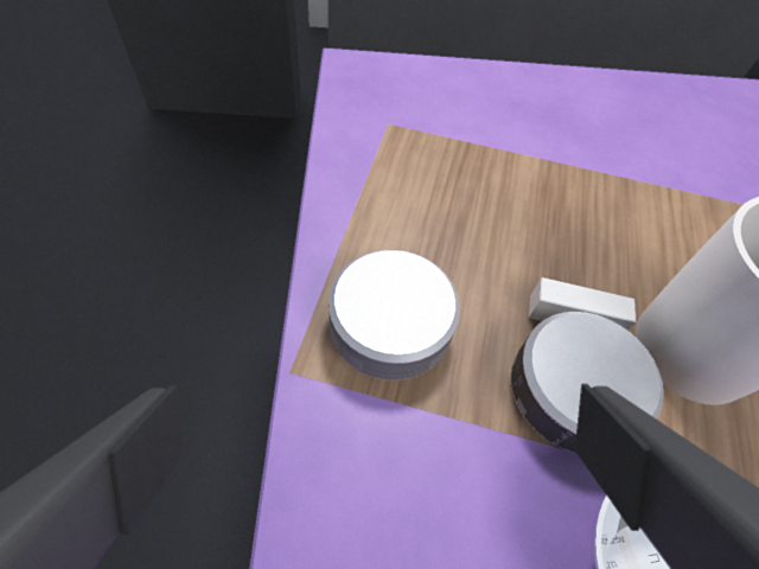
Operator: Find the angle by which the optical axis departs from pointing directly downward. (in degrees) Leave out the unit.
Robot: 34
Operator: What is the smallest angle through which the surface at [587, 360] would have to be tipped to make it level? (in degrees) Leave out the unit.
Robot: 0
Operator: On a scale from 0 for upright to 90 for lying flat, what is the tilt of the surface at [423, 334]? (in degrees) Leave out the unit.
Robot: 90
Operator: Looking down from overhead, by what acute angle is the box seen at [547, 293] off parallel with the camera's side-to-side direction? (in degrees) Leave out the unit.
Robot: 13
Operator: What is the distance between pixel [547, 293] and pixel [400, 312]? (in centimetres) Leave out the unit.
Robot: 10.6
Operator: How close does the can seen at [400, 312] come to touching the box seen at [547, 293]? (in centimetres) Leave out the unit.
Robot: 5.8
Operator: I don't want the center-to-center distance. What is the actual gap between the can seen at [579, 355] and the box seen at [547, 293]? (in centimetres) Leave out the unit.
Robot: 0.5
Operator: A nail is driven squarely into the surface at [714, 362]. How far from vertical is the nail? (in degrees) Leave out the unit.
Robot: 88
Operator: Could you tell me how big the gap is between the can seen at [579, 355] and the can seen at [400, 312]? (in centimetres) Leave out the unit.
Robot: 4.3
